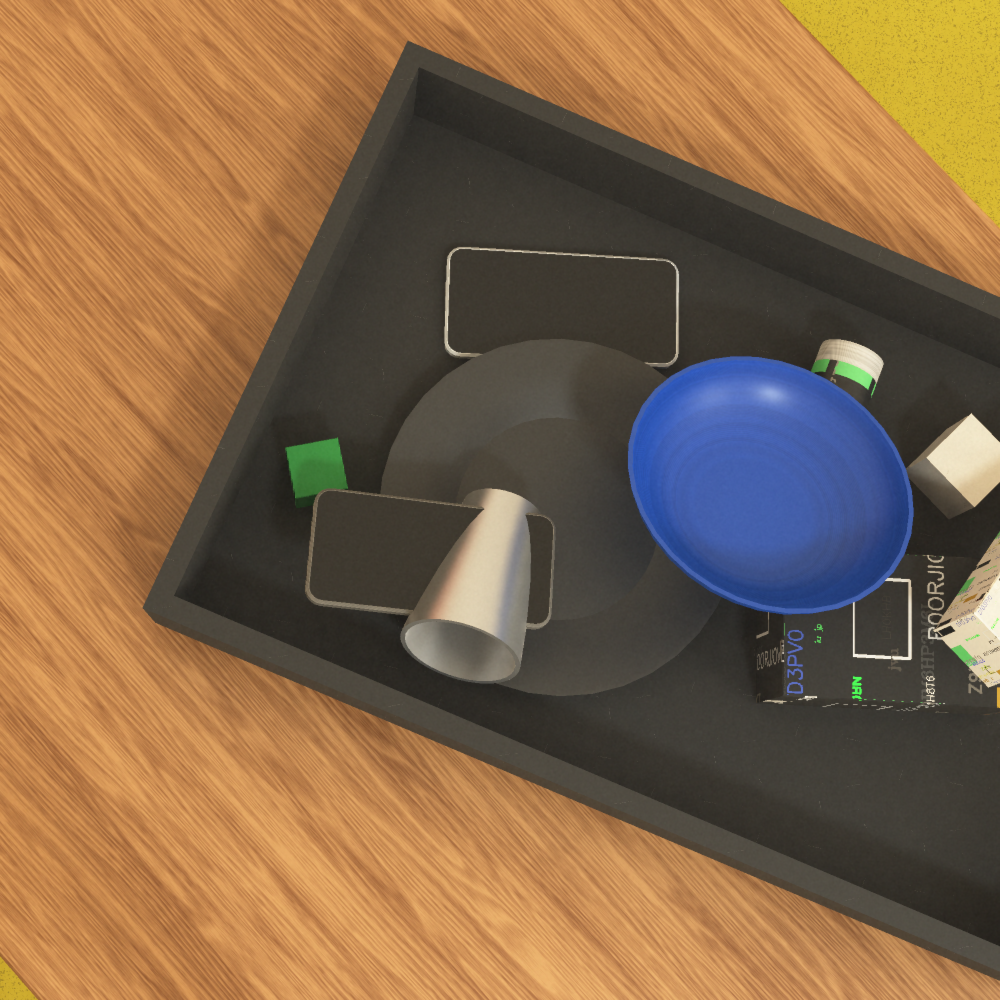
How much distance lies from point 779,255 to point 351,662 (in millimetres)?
394

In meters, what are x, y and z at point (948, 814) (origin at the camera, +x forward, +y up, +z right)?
(1.063, -0.205, 0.293)

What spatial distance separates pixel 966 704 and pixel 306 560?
16.75 inches

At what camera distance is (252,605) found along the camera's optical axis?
1042 millimetres

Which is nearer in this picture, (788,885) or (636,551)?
(788,885)

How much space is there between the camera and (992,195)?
1.958m

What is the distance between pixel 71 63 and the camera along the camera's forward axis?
1102mm

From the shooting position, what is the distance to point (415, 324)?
3.573ft

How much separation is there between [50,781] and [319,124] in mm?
469

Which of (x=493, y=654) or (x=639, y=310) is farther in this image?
(x=639, y=310)

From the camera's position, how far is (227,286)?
1084 mm

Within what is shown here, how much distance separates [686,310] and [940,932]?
1.420 ft

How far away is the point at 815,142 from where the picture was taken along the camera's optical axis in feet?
3.767

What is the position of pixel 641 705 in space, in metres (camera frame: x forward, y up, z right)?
(1.056, -0.133, 0.092)

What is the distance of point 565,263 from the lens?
1.100 m

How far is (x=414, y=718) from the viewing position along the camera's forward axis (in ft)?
3.175
